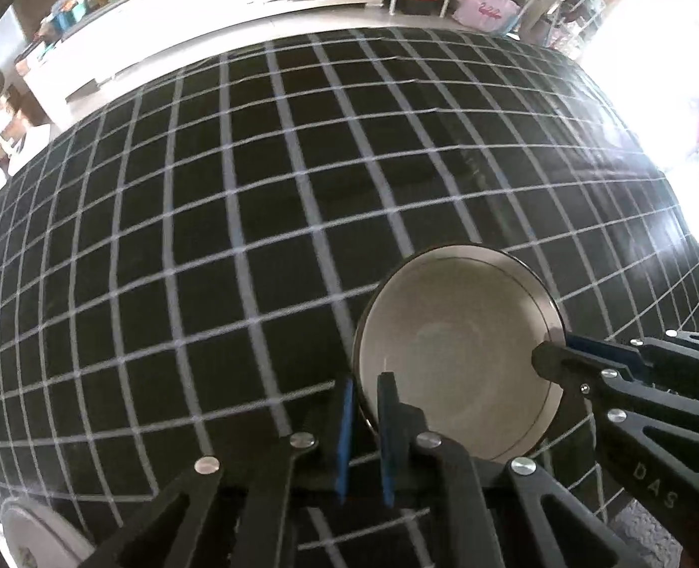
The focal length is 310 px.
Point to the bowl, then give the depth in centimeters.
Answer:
(455, 344), 14.1 centimeters

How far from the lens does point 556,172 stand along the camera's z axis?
0.758ft

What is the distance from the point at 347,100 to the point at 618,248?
292 millimetres

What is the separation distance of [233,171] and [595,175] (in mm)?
354

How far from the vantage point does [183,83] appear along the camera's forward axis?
24.2 cm

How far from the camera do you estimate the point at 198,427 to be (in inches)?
6.03

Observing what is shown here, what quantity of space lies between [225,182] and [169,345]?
0.392 ft

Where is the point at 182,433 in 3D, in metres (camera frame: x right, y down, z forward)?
(-0.103, 0.089, 0.151)

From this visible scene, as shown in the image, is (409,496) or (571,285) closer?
(409,496)

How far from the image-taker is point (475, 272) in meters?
0.142

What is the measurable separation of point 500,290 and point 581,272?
13.0 cm

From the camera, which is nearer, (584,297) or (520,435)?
(520,435)

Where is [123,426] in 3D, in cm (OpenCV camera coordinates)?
(-15.2, 9.1, 14.7)

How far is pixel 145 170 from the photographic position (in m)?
0.205

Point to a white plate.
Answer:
[43,550]

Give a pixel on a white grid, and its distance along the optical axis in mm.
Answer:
(237, 252), 187 mm

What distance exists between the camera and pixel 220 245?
18.8 centimetres

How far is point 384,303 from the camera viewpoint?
0.129 m

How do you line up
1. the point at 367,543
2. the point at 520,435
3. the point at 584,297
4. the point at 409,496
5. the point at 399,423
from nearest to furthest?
the point at 409,496
the point at 399,423
the point at 520,435
the point at 367,543
the point at 584,297

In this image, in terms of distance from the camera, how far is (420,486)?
6.3 cm
